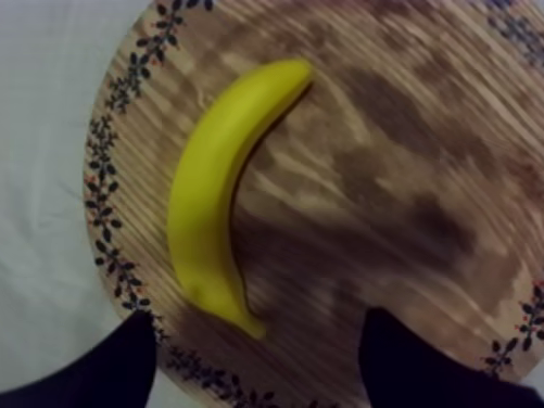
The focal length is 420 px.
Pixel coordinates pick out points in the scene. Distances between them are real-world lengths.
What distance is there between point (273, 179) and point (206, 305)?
0.274 ft

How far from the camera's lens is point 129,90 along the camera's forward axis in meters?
0.252

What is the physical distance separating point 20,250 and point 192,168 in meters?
0.185

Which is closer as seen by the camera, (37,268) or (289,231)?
(289,231)

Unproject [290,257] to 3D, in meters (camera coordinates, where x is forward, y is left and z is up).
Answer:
(0.245, -0.011, -0.031)

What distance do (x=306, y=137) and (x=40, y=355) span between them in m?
0.289

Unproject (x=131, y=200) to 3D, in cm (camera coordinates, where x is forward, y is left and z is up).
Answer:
(26.0, 9.0, 0.3)

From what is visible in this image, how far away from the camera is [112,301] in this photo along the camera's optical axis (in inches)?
10.62

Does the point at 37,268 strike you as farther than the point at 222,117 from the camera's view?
Yes

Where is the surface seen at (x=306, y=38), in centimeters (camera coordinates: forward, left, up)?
(22.8, -2.1, 9.5)

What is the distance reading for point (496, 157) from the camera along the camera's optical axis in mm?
212

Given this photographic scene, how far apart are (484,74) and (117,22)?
23.7 cm

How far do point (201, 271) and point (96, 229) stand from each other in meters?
0.086

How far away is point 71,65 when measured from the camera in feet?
0.880

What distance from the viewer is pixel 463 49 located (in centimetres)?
20.9

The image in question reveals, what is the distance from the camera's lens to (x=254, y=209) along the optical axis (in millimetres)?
247

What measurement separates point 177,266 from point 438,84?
0.182m

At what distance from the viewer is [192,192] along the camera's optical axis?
0.756 ft

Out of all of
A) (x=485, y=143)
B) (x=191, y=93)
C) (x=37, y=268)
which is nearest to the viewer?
(x=485, y=143)

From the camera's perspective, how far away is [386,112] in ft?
0.734

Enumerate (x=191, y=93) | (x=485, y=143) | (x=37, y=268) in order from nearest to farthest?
1. (x=485, y=143)
2. (x=191, y=93)
3. (x=37, y=268)

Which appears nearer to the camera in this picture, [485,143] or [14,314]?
[485,143]

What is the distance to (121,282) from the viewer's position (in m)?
0.267
